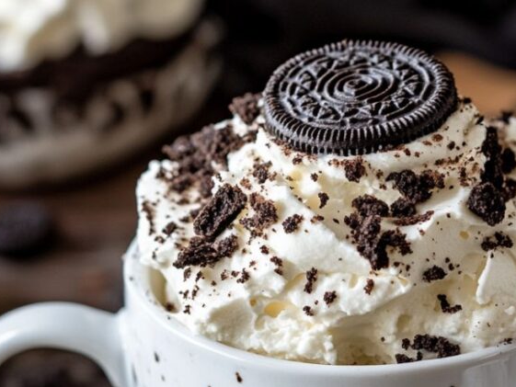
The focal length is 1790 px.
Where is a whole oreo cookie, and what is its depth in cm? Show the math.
Position in the image: (357, 96)
Endpoints: (265, 107), (455, 87)
Size in pixels = sqrt((455 - 265)^2 + (107 - 87)^2) = 191 px
Actual size ≈ 3.9 cm
Depth = focal length * actual size / size in pixels = 1790 * 3.9 / 191 = 36.5 cm
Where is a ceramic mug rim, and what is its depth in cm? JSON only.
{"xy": [409, 368], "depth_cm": 34.1}
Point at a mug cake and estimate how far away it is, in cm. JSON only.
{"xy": [360, 214], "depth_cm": 35.0}
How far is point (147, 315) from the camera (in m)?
0.360
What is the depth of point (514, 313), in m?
0.350
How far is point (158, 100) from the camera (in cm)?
58.4
